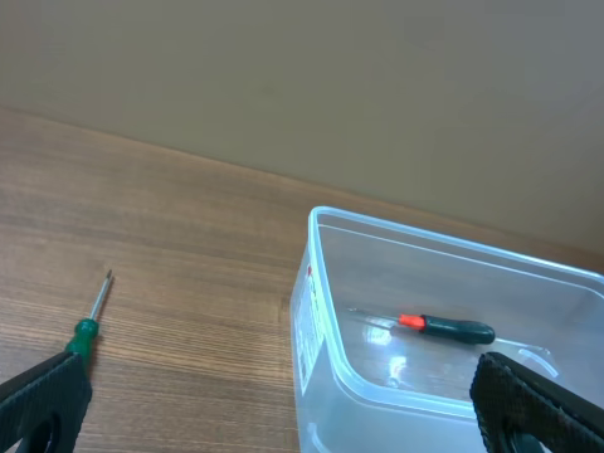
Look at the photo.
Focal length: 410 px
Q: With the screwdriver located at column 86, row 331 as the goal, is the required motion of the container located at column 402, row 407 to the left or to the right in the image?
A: left
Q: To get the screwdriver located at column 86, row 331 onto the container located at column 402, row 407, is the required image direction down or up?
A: down
